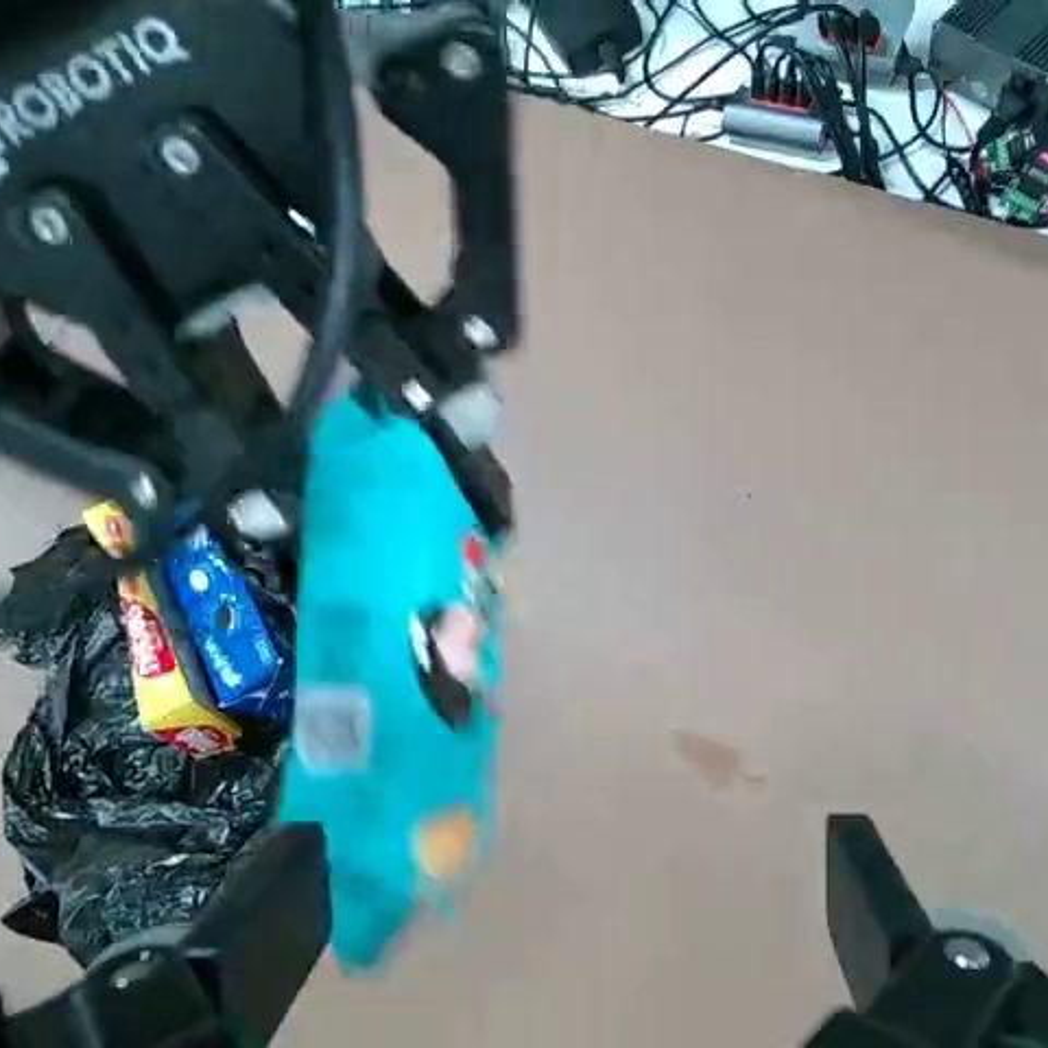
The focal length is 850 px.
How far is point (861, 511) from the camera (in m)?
0.62
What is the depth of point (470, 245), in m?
0.17
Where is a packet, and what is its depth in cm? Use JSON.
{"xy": [391, 680], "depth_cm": 17.1}
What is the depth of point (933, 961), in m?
0.09
